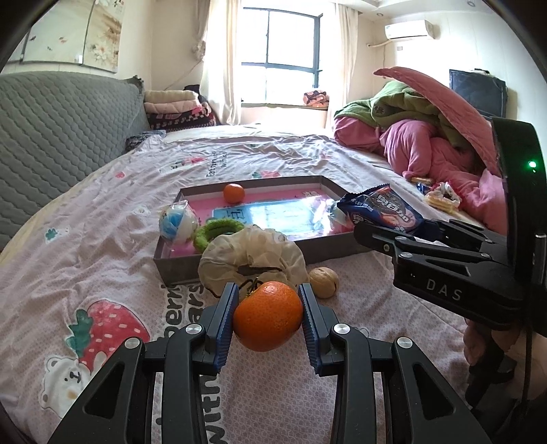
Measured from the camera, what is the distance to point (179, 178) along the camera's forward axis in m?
0.49

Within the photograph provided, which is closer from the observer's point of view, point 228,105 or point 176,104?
point 176,104

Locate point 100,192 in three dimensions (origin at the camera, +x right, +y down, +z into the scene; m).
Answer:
(-0.456, -0.112, 0.423)

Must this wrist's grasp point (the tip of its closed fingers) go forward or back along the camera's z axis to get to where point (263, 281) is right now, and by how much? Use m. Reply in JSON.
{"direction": "forward", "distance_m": 0.027}

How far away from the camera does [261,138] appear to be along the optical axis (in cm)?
87.8

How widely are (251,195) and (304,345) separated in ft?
1.01

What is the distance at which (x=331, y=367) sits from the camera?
6.3 centimetres

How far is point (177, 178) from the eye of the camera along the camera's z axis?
48.9 centimetres

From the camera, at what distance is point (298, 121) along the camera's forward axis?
2.71m

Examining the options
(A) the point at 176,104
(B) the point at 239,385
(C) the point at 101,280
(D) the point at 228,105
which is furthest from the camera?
(D) the point at 228,105

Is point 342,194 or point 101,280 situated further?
point 342,194

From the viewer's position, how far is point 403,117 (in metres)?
0.66

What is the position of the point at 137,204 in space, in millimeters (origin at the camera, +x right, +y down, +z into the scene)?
(-264, -59, 359)

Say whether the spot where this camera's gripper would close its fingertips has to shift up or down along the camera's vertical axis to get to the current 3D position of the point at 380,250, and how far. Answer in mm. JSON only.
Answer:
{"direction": "up", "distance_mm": 24}

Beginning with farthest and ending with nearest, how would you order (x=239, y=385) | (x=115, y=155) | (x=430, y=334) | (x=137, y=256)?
(x=115, y=155) → (x=137, y=256) → (x=430, y=334) → (x=239, y=385)

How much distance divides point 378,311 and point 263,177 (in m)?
0.41

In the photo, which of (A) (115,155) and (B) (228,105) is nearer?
(A) (115,155)

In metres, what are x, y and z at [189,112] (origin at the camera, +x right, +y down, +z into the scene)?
(-0.718, -1.087, 1.562)

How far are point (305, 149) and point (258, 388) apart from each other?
0.79 metres

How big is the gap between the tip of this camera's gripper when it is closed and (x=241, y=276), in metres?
0.05

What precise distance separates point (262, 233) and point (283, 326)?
0.10 m

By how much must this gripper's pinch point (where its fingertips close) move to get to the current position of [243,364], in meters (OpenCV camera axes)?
(-0.022, 0.070, 0.015)

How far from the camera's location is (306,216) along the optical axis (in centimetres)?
34.1

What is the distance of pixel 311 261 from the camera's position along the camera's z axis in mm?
248

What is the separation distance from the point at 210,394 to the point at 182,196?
35.2 centimetres

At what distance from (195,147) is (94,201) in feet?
1.61

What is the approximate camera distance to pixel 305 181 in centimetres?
43.8
